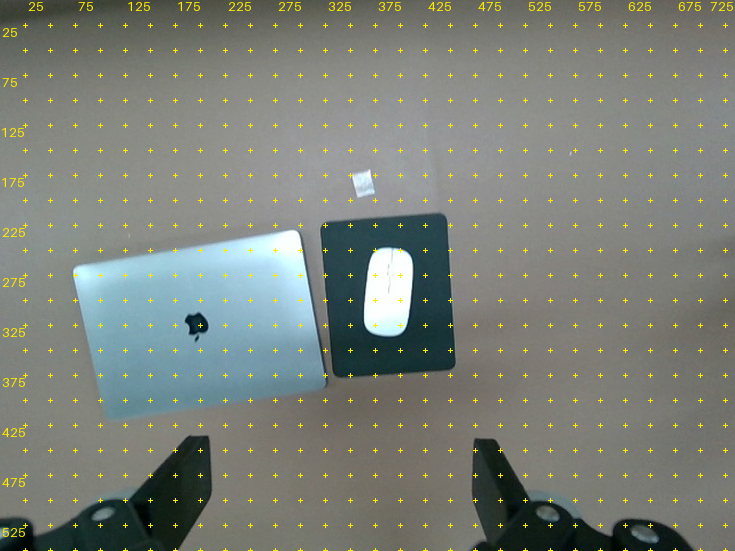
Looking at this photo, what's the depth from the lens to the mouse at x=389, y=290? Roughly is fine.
58 cm.
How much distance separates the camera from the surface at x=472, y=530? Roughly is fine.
61 cm.
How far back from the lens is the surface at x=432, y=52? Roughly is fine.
55 cm.
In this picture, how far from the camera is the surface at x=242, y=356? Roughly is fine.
58 cm.
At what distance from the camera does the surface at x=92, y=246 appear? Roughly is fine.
58 cm.
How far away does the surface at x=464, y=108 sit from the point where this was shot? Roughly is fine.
56 cm.
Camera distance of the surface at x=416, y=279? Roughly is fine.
58 cm.
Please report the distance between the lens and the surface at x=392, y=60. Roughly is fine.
55 cm.
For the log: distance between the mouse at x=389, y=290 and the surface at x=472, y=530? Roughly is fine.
36 cm.
